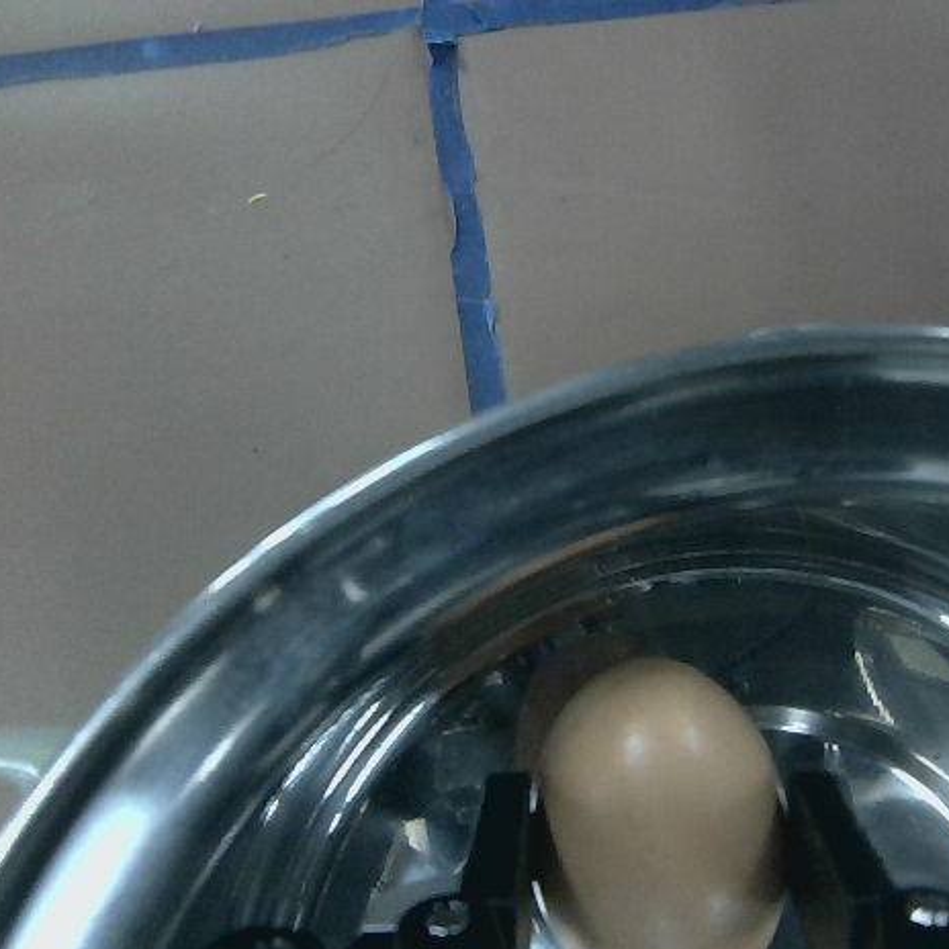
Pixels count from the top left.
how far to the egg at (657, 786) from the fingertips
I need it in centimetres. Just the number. 2.7
